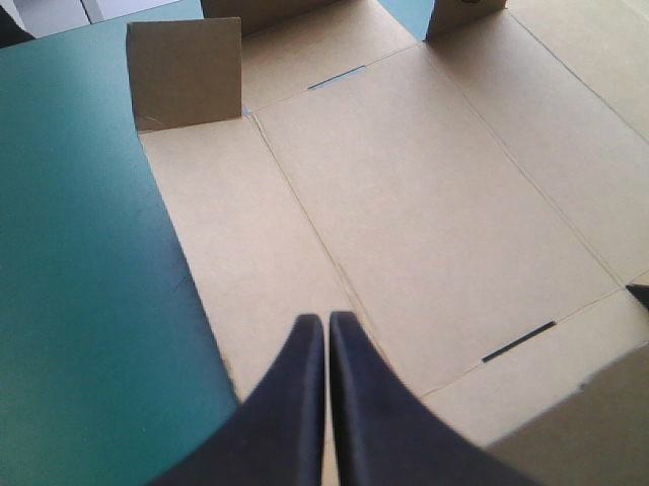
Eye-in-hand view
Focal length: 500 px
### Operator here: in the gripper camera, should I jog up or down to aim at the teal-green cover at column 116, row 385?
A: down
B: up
A

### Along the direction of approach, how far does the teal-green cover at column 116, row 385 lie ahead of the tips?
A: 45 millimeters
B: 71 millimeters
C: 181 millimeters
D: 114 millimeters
C

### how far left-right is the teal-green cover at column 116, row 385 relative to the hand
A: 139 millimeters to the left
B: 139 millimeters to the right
A

